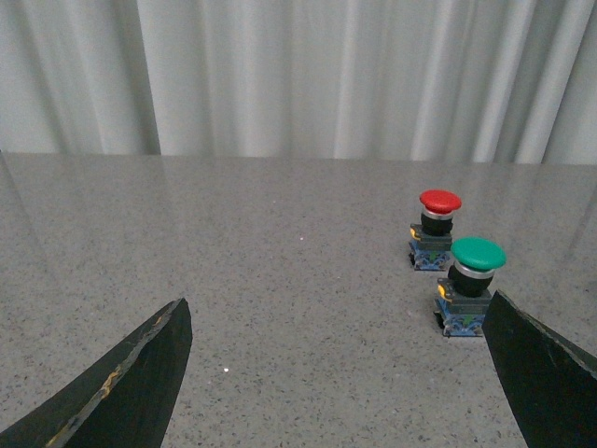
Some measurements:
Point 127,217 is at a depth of 462 mm.
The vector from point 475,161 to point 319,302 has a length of 496 mm.
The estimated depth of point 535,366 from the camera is 80 mm.
